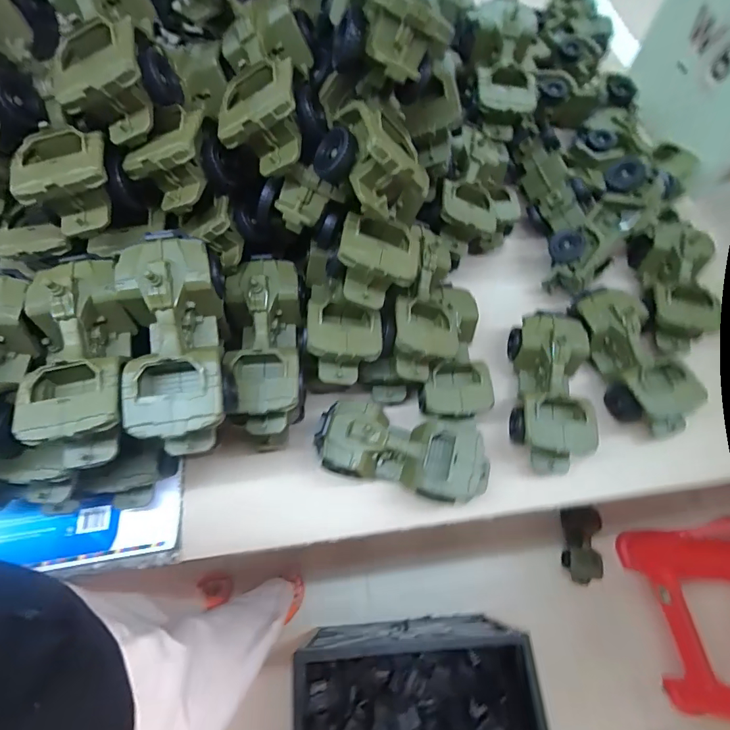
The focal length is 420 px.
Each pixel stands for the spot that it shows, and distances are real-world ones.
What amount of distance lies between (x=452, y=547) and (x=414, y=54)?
3.432 feet

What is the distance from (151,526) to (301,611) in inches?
29.67

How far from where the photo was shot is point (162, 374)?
1.218 ft

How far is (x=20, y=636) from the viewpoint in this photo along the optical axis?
0.280 metres

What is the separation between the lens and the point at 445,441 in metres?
0.475

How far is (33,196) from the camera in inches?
13.81

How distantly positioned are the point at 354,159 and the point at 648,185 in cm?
40.5

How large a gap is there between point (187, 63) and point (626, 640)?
1.383m

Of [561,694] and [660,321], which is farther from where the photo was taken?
[561,694]

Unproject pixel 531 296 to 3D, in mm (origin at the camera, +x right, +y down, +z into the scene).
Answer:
(244, -101, 615)

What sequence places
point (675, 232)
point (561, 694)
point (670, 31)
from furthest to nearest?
point (561, 694) → point (670, 31) → point (675, 232)

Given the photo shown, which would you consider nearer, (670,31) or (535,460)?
(535,460)

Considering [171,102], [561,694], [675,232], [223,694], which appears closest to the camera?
[171,102]

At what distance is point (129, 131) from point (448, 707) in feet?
3.352

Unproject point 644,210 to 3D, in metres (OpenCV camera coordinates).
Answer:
(0.359, -0.199, 0.539)

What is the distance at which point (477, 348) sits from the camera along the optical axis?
57.7 cm

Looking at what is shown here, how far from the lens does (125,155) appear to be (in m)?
0.377

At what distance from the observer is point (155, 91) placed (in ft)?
1.206

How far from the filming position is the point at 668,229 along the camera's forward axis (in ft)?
1.919

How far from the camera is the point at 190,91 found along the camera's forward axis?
16.29 inches

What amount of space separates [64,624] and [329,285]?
38.2 centimetres

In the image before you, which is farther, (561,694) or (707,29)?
(561,694)

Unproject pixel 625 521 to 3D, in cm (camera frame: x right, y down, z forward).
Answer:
(69.7, 41.7, 112.3)
